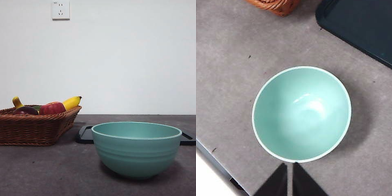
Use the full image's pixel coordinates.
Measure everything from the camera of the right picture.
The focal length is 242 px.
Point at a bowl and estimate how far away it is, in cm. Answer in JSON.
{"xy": [301, 113], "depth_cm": 34.4}
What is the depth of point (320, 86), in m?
0.329
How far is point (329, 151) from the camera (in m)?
0.278
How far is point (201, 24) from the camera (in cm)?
44.6
